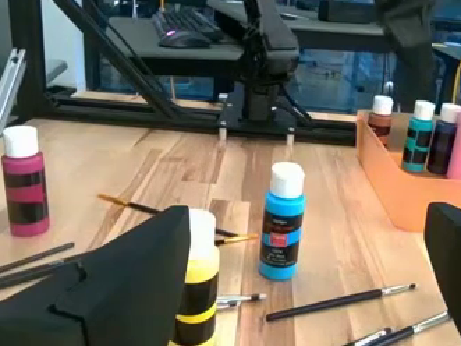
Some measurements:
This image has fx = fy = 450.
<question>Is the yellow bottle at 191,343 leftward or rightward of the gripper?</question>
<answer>Left</answer>
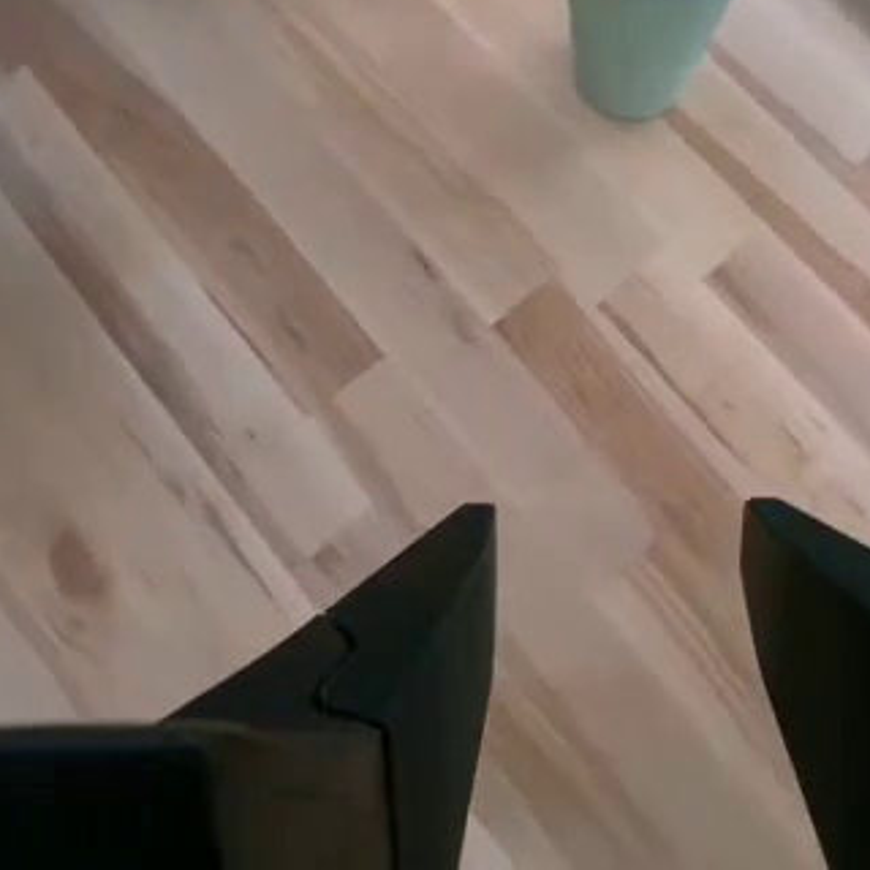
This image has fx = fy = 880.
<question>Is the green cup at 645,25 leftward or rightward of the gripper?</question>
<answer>Right</answer>
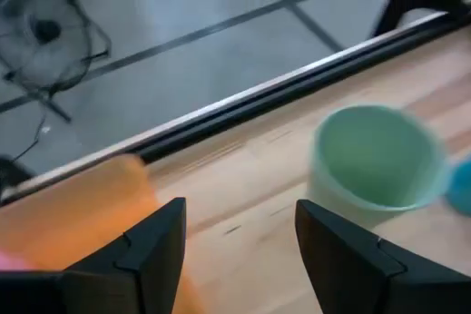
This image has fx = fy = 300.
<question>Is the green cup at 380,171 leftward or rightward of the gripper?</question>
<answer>Right</answer>
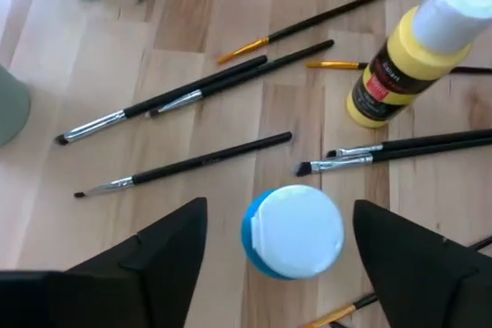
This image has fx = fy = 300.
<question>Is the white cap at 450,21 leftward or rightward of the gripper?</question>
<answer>Right</answer>
